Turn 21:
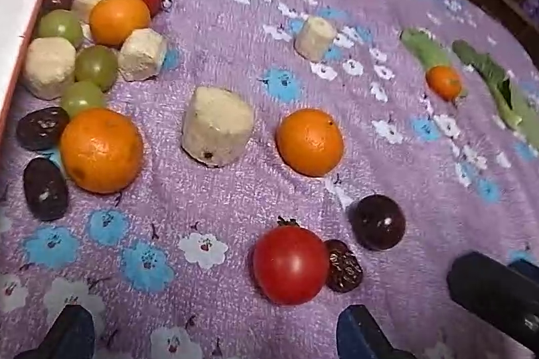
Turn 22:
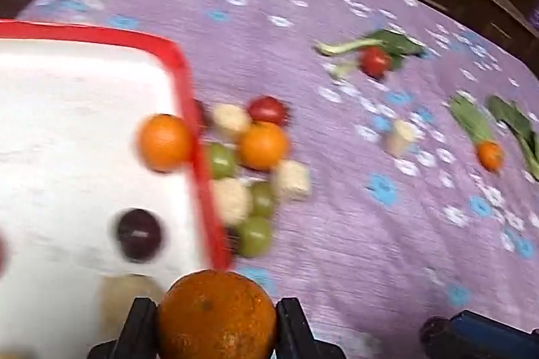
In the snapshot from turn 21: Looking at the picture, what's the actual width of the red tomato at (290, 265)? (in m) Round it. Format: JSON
{"value_m": 0.03}
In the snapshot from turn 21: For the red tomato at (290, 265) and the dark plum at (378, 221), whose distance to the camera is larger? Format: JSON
{"value": "dark plum"}
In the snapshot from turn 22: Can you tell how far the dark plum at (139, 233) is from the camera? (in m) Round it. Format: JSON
{"value_m": 0.21}
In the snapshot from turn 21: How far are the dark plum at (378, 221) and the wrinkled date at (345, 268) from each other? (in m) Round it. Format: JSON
{"value_m": 0.04}
